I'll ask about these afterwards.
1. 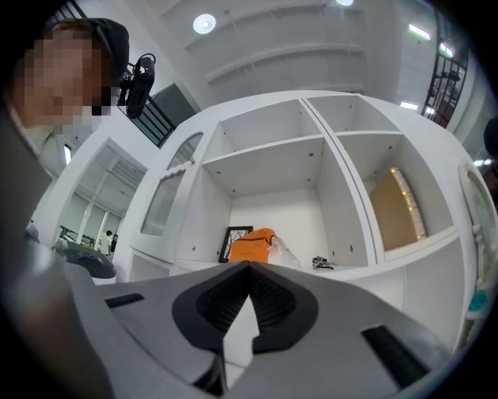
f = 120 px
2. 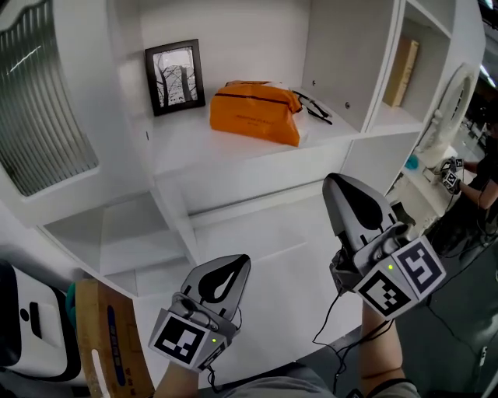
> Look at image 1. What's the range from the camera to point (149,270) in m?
0.352 meters.
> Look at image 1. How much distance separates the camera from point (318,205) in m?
0.411 meters.
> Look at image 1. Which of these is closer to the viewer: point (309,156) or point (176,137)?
Point (309,156).
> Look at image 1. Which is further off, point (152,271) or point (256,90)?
Point (256,90).
